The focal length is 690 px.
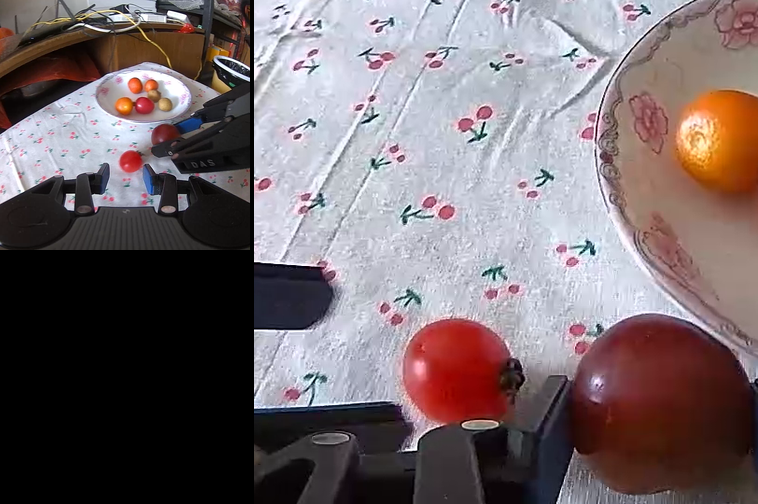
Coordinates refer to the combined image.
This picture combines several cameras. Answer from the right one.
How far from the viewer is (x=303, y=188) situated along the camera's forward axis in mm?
248

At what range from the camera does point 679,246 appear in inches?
7.04

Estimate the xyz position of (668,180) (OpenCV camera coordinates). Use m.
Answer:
(0.046, -0.021, 0.196)

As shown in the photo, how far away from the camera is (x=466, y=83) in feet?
0.865

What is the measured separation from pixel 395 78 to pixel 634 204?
13.6cm

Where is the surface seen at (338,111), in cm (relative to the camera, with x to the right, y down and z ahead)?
(-6.9, -5.5, 27.0)

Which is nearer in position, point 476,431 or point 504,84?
point 476,431

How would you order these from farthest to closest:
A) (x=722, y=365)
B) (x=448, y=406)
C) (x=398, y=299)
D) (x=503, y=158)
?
(x=503, y=158) > (x=398, y=299) > (x=448, y=406) > (x=722, y=365)

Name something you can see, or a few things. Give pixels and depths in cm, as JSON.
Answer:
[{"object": "cherry-print cloth", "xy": [337, 91], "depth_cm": 27.8}, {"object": "dark red plum", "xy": [659, 400], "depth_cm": 12.0}]

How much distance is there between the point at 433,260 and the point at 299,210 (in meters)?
0.059

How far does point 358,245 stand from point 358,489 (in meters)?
0.144

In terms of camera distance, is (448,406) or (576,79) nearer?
(448,406)

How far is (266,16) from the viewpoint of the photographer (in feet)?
1.086

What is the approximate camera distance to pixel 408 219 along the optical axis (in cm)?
22.9

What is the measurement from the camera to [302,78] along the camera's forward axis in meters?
0.288

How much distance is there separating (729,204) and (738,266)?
0.022 m

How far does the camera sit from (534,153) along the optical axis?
9.33 inches

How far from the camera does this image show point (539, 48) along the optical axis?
271mm
